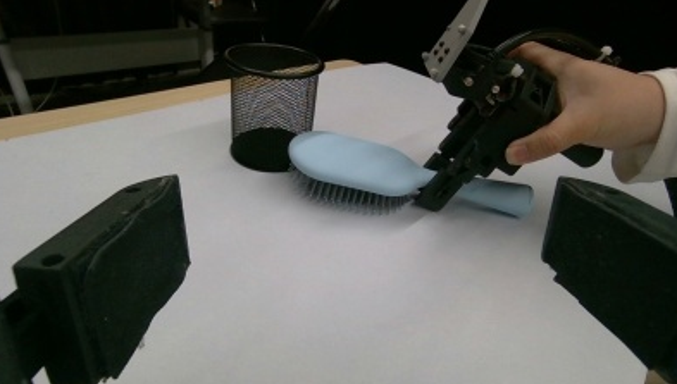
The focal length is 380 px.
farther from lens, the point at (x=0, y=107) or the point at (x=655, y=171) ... The point at (x=0, y=107)
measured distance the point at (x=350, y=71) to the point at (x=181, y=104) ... 293 mm
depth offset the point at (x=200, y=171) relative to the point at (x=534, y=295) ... 75 mm
